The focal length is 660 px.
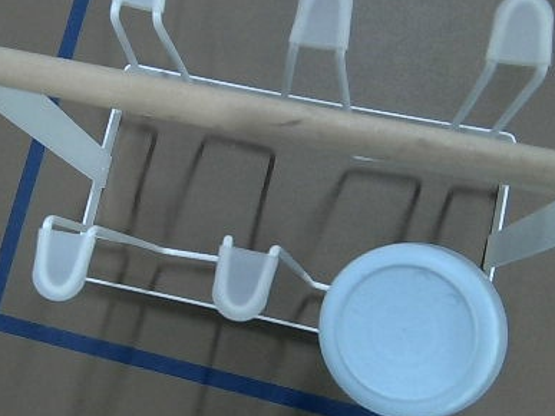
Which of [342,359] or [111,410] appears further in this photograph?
[111,410]

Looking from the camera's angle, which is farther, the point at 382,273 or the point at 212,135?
the point at 212,135

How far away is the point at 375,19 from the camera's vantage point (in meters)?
0.41

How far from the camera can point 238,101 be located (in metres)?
0.22

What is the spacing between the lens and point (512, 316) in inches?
14.60

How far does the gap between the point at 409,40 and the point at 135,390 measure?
0.26 m

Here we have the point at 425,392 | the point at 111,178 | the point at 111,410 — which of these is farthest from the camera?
the point at 111,178

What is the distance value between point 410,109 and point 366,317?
20.4cm

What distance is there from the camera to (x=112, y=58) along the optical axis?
1.343 ft

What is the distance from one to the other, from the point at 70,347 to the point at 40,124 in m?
0.15

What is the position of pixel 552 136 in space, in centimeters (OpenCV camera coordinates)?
(15.4, -3.9, 38.9)

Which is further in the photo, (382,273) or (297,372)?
(297,372)

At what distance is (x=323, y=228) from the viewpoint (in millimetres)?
383

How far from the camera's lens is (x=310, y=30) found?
9.50 inches

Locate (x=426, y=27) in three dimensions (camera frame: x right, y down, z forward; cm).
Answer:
(8.7, -10.6, 40.5)

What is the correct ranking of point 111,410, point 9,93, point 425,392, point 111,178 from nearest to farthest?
point 425,392
point 9,93
point 111,410
point 111,178

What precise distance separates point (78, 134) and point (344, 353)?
0.19m

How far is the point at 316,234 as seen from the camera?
0.38 meters

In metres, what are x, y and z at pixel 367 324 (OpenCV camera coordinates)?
(0.030, 0.039, 0.220)

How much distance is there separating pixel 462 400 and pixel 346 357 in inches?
1.51

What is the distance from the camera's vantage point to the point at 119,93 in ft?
0.72

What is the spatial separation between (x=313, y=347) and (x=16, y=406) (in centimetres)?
17.6

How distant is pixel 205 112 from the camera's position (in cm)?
21.8
